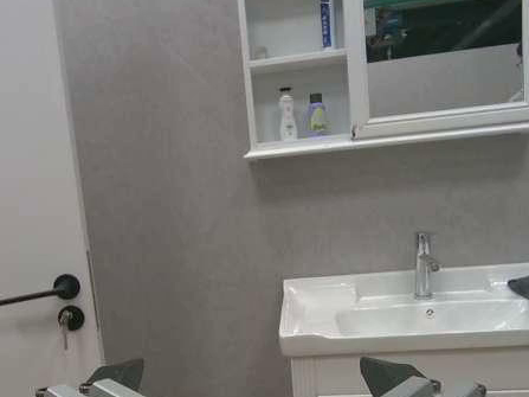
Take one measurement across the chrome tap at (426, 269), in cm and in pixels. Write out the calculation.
Actual size ≈ 18.3 cm
Edge pixels: (426, 298), (428, 232)
Size in the image = √((428 - 426)² + (298 - 232)²) = 66 px
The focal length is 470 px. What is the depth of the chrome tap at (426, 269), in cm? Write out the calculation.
Distance from the camera = focal length · actual size / size in the image = 470 · 18.3 / 66 = 130.3 cm
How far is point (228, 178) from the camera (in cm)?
138.9
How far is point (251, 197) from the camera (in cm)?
138.8
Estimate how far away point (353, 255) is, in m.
1.372
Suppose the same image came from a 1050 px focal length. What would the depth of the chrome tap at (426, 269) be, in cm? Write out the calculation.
Distance from the camera = focal length · actual size / size in the image = 1050 · 18.3 / 66 = 291.1 cm
